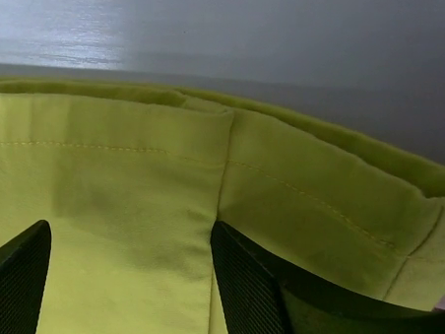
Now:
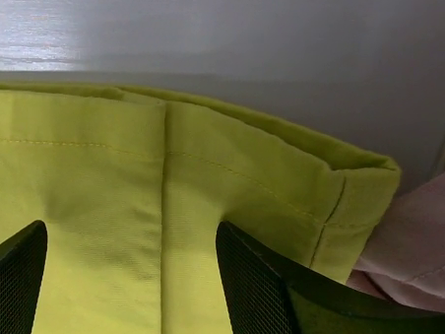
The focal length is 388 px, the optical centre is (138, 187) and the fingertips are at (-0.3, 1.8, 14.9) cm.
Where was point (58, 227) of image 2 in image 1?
[106, 228]
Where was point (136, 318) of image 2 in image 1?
[182, 321]
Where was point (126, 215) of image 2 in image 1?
[179, 219]
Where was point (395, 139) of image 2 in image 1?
out of view
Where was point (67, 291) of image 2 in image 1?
[111, 292]
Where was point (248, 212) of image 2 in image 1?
[311, 234]
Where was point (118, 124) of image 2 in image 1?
[178, 131]
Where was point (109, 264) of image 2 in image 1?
[158, 266]
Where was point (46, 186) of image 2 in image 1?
[99, 189]
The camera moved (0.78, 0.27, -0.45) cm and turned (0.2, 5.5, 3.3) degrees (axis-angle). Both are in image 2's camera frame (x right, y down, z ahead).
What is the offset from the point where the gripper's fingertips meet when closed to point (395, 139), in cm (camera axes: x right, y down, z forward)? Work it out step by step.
Same point in image 1: out of view, so can't triangulate
Estimated depth ≈ 13.3 cm
Right of the camera = (x - centre x) × depth / focal length = (395 - 138) × 13.3 / 388 = 8.8 cm
Down from the camera = (y - centre y) × depth / focal length = (139 - 187) × 13.3 / 388 = -1.6 cm
From the fingertips = (right, down, depth) - fingertips = (8.8, -1.6, 13.3) - (-0.3, 1.8, 14.9) = (9.1, -3.4, -1.6) cm
Would the fingertips close on that exact spot? no
